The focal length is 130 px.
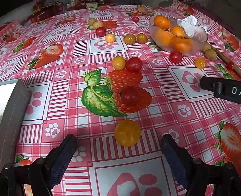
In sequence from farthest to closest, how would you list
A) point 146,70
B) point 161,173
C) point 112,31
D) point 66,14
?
point 66,14 > point 112,31 > point 146,70 > point 161,173

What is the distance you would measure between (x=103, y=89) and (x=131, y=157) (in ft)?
0.292

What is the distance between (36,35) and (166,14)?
0.492 metres

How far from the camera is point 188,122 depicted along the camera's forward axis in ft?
0.427

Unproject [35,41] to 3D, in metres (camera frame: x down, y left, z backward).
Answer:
(-0.170, 0.248, -0.280)

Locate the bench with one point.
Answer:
[158, 186]

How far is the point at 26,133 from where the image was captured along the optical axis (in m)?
0.119

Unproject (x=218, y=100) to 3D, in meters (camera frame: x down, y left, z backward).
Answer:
(0.002, -0.148, -0.149)

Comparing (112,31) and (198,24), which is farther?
(198,24)

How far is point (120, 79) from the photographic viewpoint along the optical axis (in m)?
0.171

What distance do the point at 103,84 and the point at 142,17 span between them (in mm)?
334

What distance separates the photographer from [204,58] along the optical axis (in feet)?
0.712

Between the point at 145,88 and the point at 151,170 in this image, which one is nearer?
the point at 151,170

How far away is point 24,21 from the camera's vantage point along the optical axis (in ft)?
5.591

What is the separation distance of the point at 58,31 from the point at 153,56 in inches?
10.89

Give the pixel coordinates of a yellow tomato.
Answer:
(127, 132)

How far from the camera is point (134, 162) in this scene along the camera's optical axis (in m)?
0.107

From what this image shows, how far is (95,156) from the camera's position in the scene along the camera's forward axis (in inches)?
4.31

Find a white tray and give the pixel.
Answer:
(9, 112)

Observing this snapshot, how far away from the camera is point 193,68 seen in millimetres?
191
